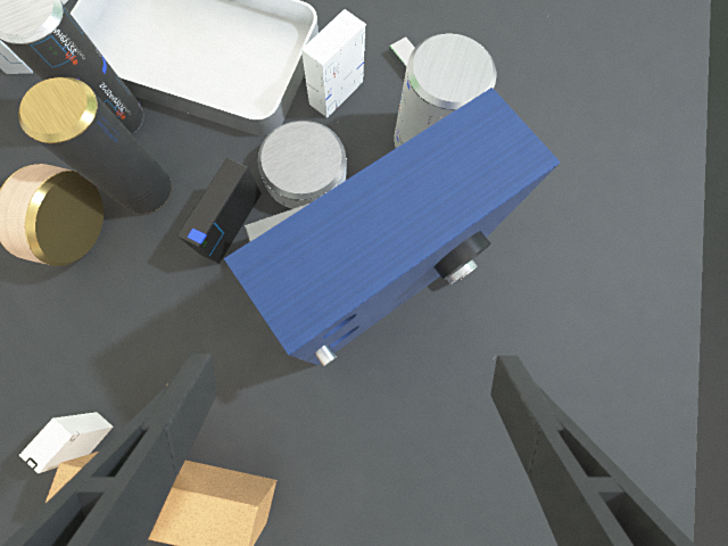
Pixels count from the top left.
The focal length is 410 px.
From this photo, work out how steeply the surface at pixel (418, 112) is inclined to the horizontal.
90°.
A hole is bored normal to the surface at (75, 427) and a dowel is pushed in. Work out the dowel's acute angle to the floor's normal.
90°.
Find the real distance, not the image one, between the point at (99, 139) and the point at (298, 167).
6 inches.
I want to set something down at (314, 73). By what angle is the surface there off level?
90°.
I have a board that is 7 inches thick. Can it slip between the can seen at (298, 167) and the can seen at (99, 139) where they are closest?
No.
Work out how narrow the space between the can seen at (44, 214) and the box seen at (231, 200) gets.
4 inches.
